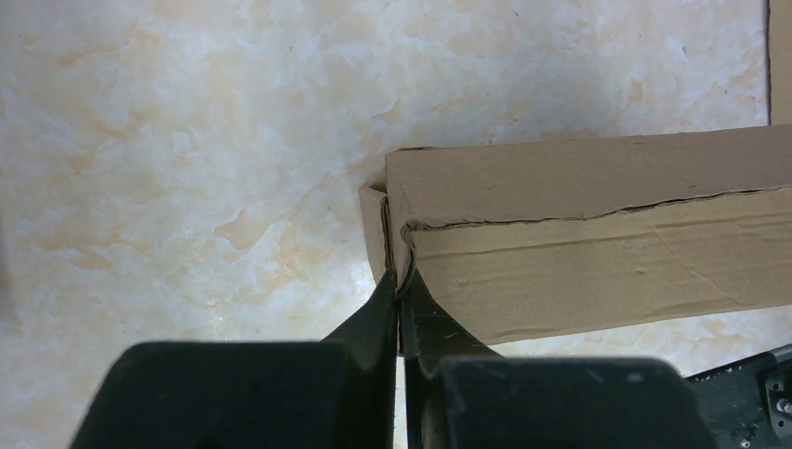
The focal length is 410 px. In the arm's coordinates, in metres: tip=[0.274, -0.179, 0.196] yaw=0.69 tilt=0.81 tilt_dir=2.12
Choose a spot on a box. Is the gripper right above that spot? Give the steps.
Box: at (572, 236)
Where the gripper would land: (372, 233)
Gap right in the image ≈ 0.064 m
Gap up in the image ≈ 0.015 m
Image right, in the arm's axes = (cos(yaw), sin(yaw)) = (cos(0.69), sin(0.69)) = (0.771, 0.637)
Image up, in the arm's axes = (-sin(yaw), cos(yaw)) = (-0.637, 0.771)
Move = gap right × image right + gap up × image up = 0.064 × (0.771, 0.637) + 0.015 × (-0.637, 0.771) = (0.040, 0.052) m
Goal = tip + move = (0.274, -0.179) + (0.040, 0.052) = (0.314, -0.127) m
Distance to move = √(0.040² + 0.052²) = 0.066 m
Lined up (within 0.02 m)? 0.066 ≥ 0.02, so no
